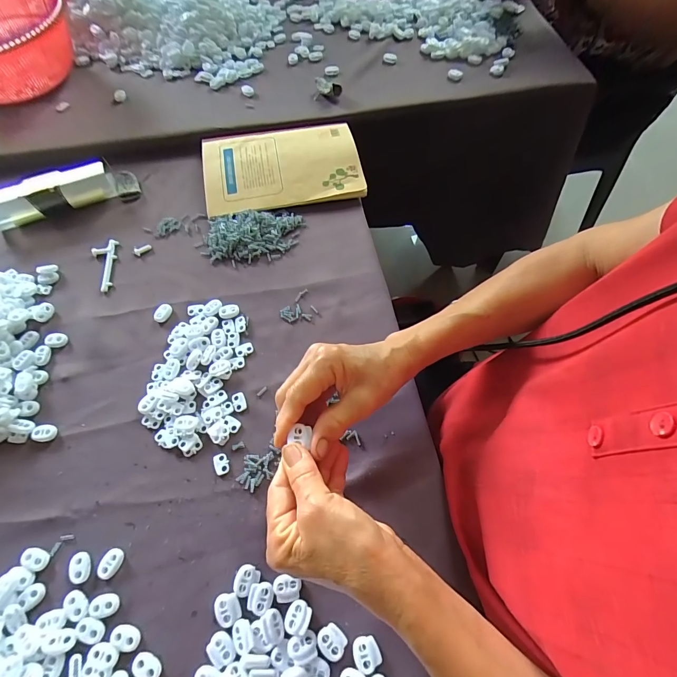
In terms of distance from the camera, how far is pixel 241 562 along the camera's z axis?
307 millimetres

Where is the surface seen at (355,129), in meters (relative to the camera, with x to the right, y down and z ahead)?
(0.025, -0.312, 0.549)

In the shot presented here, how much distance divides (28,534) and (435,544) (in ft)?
1.151

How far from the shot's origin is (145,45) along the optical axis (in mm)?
624

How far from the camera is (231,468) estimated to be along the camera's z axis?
34.2 cm

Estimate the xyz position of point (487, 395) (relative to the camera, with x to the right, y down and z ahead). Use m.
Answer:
(0.138, 0.053, 0.342)

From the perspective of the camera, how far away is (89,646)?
11.17 inches

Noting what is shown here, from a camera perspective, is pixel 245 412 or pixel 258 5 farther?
pixel 258 5

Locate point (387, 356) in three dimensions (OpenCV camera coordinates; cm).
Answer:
(3.9, 1.5, 29.6)

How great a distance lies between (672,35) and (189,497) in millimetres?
997

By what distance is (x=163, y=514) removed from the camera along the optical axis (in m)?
0.327

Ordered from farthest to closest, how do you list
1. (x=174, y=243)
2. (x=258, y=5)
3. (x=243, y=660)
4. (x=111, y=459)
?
(x=258, y=5) → (x=174, y=243) → (x=111, y=459) → (x=243, y=660)

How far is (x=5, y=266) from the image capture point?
0.454 m

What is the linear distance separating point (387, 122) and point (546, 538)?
55.8 cm

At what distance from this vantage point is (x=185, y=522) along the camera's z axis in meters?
0.325

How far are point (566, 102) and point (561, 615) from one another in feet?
2.256

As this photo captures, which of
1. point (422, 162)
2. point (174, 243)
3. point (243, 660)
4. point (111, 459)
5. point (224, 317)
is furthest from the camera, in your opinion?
point (422, 162)

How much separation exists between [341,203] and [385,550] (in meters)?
0.411

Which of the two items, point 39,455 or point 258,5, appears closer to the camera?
point 39,455

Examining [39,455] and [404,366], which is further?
[39,455]

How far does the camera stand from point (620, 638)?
0.172 meters

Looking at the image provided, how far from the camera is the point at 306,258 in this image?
450 millimetres

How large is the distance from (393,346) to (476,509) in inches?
5.73
